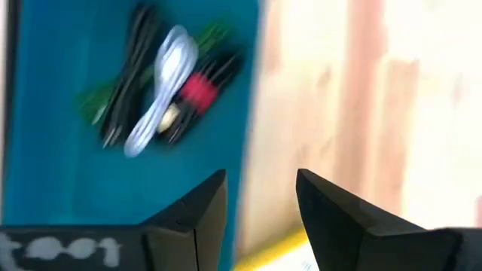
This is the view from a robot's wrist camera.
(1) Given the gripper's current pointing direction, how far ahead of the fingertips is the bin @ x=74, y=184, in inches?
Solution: 4.6
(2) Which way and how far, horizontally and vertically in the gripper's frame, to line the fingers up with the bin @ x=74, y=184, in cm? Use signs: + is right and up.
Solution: (-18.1, -7.2)
